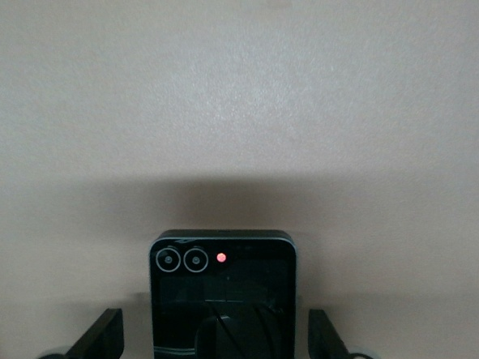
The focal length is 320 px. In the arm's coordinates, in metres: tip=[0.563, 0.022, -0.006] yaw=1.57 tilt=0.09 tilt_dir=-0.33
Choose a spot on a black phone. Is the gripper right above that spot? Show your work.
Black phone: pixel (223, 284)
Going straight down, the gripper lands at: (216, 316)
Gap right in the picture ≈ 0.006 m
Gap up in the picture ≈ 0.027 m
Picture right, in the arm's axes = (cos(yaw), sin(yaw)) = (cos(1.57), sin(1.57)) = (0.001, 1.000)
Picture up, in the arm's axes = (-sin(yaw), cos(yaw)) = (-1.000, 0.001)
Move = gap right · picture right + gap up · picture up = 0.006 · (0.001, 1.000) + 0.027 · (-1.000, 0.001) = (-0.027, 0.006) m
Goal = tip + move = (0.563, 0.022) + (-0.027, 0.006) = (0.536, 0.028) m
Length of the move = √((-0.027)² + 0.006²) = 0.028 m
Lined up (within 0.02 m)? 0.028 ≥ 0.02, so no
